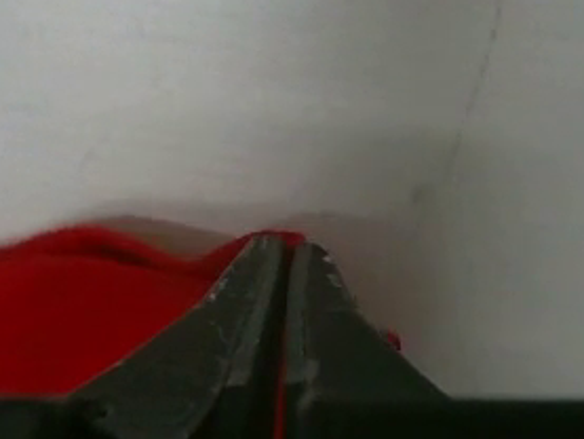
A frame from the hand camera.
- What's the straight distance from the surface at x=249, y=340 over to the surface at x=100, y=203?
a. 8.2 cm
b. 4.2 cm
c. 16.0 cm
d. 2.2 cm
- a. 8.2 cm
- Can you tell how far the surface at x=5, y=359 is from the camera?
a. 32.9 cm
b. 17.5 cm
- b. 17.5 cm
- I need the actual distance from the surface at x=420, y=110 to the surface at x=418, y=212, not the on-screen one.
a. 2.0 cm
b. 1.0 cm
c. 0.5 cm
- a. 2.0 cm
